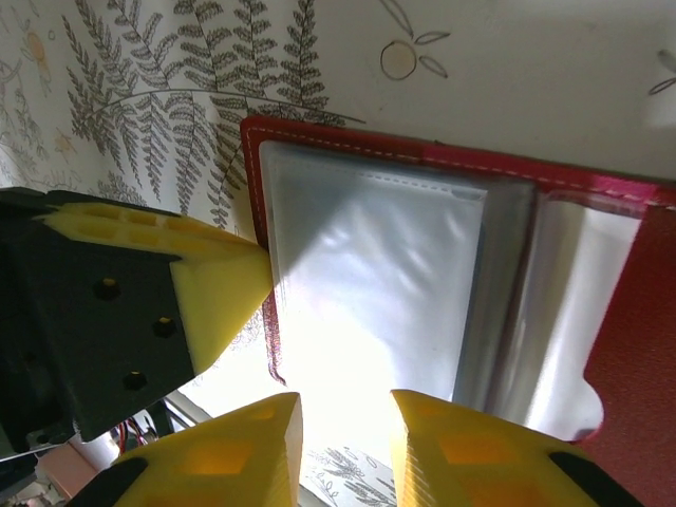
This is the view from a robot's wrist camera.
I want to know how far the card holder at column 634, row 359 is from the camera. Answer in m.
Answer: Approximately 0.08 m.
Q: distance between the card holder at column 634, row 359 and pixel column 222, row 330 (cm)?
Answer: Somewhere around 10 cm.
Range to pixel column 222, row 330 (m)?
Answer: I'd estimate 0.12 m.
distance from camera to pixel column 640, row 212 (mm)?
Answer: It's roughly 70 mm from the lens.
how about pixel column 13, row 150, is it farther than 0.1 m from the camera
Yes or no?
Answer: yes
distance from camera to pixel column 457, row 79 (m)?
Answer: I'd estimate 0.08 m.
